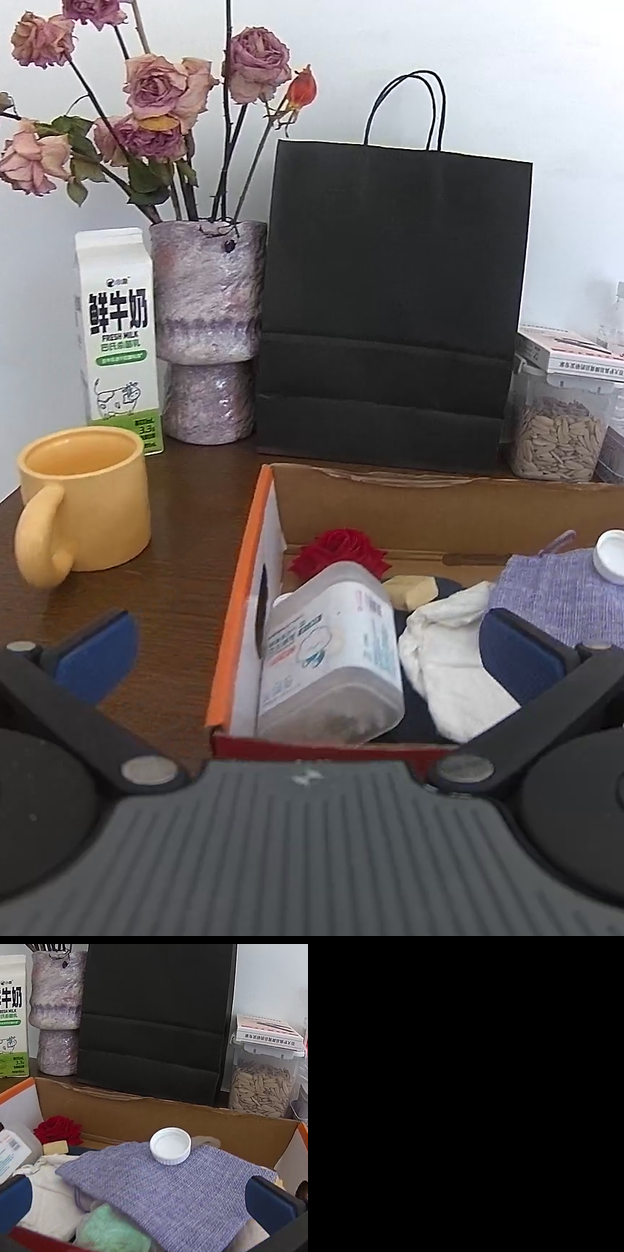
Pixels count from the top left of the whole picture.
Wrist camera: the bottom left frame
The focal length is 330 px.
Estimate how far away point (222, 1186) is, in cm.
21.4
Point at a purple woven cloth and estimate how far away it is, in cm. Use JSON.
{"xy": [175, 1193], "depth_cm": 20.8}
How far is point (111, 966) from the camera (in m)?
0.519
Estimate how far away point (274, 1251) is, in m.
0.063
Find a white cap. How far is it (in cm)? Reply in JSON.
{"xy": [170, 1145], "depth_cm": 24.1}
